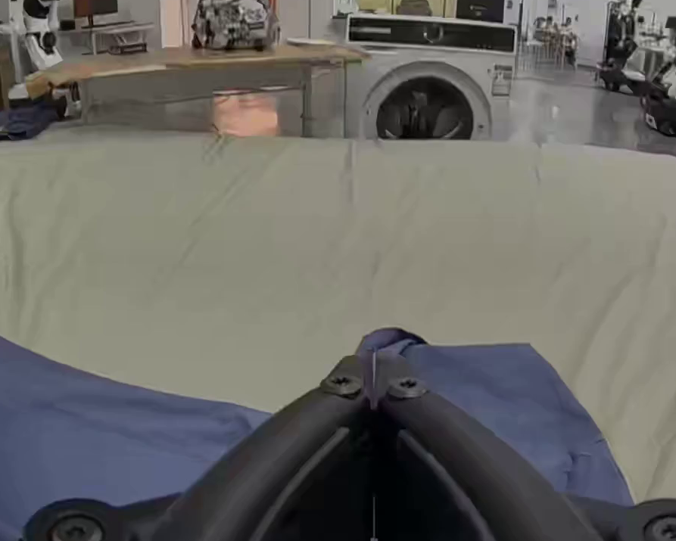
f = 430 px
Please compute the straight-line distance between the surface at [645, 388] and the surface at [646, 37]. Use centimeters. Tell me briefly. About 698 centimeters apart.
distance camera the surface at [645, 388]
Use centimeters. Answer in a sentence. The camera is 33 centimeters from the surface at [645, 388].
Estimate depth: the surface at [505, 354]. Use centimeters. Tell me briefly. Maybe 37 centimeters.
